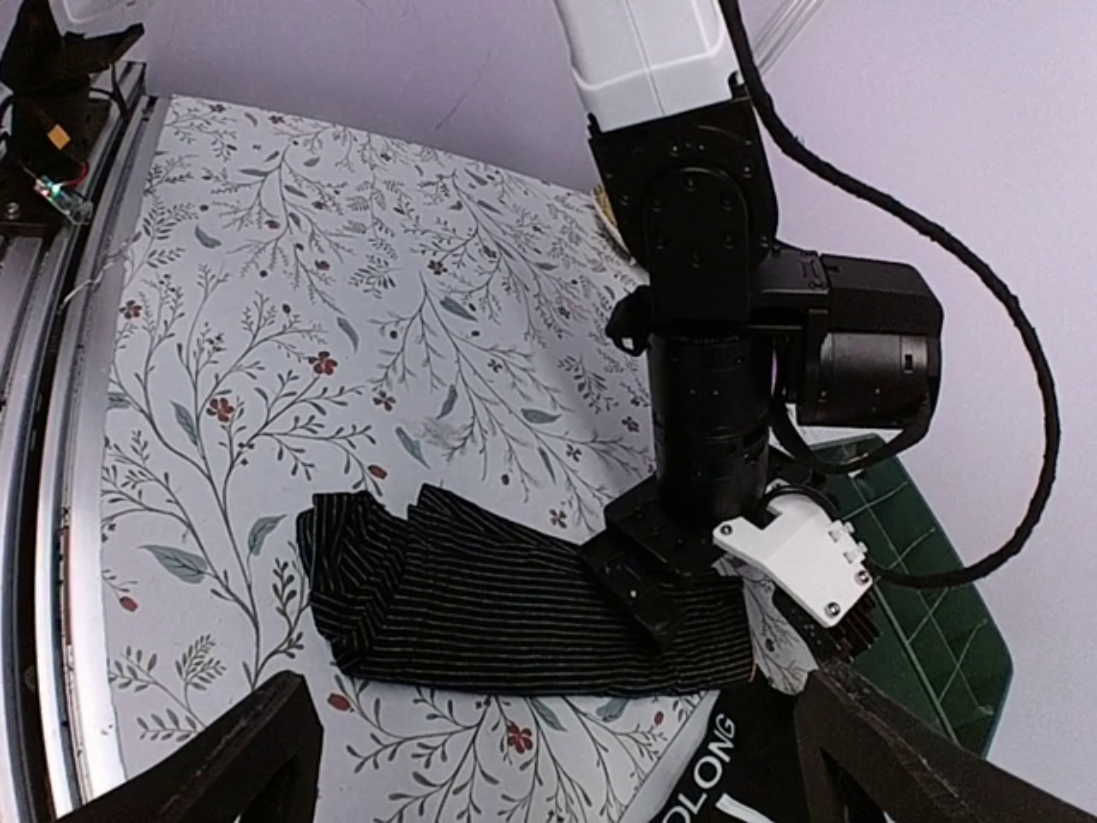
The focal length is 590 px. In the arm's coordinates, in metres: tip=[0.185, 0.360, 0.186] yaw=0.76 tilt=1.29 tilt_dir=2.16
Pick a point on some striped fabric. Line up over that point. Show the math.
Striped fabric: at (458, 599)
Where the gripper would land: (348, 796)
Offset right in the image: about 0.036 m
Offset up in the image: about 0.103 m
Image right, in the arm's axes = (cos(yaw), sin(yaw)) = (cos(0.76), sin(0.76)) = (0.725, 0.689)
Image up, in the arm's axes = (-sin(yaw), cos(yaw)) = (-0.689, 0.725)
Move = offset right * image right + offset up * image up = 0.036 * (0.725, 0.689) + 0.103 * (-0.689, 0.725) = (-0.045, 0.099) m
Target = tip + move = (0.185, 0.360) + (-0.045, 0.099) = (0.140, 0.459) m
Distance to move = sqrt((-0.045)^2 + 0.099^2) = 0.109 m
Already lined up (within 0.02 m)? 0.109 >= 0.02, so no
